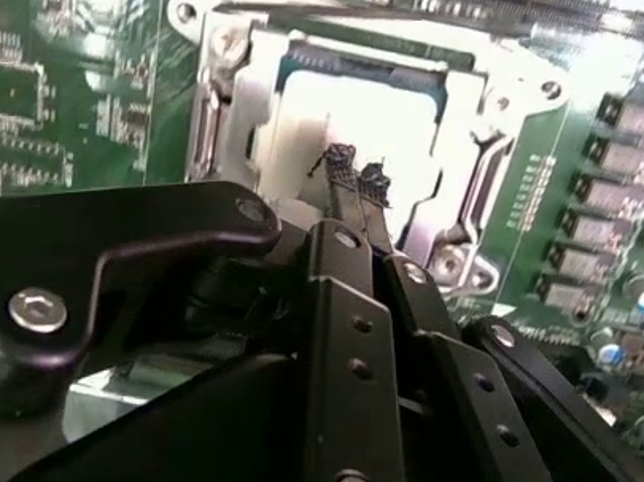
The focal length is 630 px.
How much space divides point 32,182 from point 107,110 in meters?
0.033

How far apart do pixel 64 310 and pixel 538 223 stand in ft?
0.456

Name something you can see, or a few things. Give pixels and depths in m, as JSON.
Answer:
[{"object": "cpu cover", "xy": [244, 99], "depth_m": 0.159}]

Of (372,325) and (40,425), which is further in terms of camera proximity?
(372,325)

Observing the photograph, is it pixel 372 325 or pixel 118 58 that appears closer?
pixel 372 325

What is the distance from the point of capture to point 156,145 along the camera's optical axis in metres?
0.173

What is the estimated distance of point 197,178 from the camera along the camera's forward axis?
0.172 meters

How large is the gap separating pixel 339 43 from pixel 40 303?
106mm

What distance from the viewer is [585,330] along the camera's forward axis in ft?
0.628

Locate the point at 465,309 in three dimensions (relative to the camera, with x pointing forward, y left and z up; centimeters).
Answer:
(19.0, -4.2, -2.0)

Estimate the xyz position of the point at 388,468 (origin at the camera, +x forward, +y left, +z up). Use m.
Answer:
(0.069, -0.007, -0.025)

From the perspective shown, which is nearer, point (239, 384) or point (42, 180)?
point (239, 384)

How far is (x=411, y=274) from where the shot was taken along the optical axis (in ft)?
0.424

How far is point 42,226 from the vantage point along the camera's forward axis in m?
0.083

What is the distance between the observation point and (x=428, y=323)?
11.0 centimetres

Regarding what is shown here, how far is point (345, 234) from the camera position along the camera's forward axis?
12.4 cm

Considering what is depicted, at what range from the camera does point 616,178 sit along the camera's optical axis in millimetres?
168

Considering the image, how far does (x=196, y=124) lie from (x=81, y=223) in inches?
3.23
